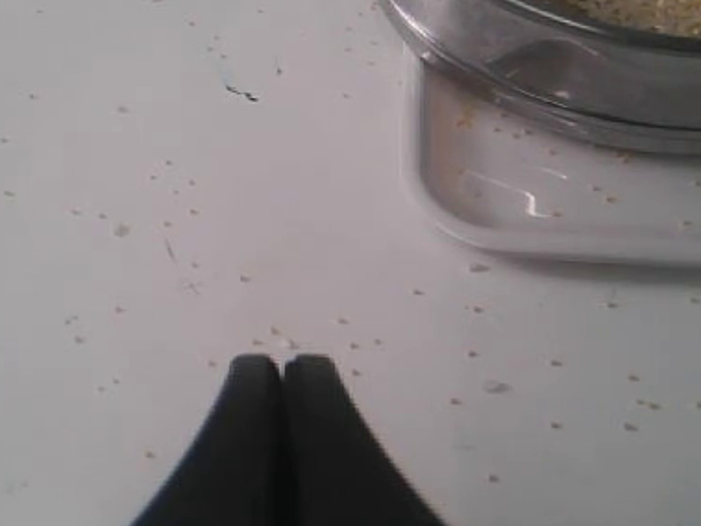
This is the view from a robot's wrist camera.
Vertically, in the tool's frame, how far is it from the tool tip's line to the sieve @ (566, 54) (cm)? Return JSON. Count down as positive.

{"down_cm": -1.6}

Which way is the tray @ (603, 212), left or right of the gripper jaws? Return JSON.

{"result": "right"}

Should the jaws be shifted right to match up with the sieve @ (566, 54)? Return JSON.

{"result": true}

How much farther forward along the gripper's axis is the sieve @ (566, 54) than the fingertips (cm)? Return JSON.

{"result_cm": 14.6}

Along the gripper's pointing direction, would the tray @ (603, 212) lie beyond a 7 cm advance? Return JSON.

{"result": true}

